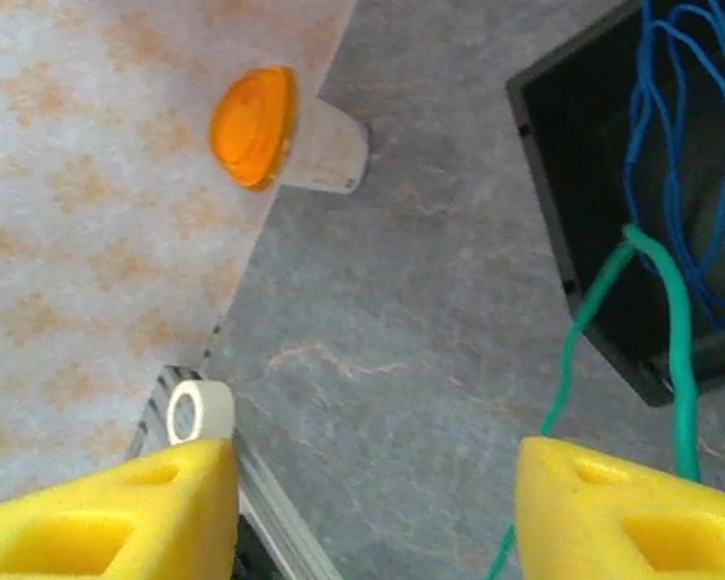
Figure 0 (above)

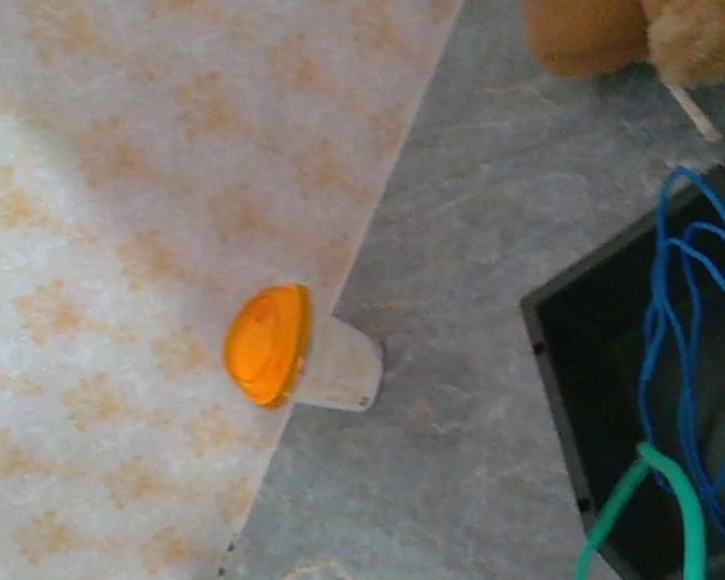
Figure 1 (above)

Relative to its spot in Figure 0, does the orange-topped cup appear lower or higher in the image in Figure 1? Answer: Lower
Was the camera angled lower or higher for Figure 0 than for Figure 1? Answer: Lower
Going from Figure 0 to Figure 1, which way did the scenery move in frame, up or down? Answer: Down
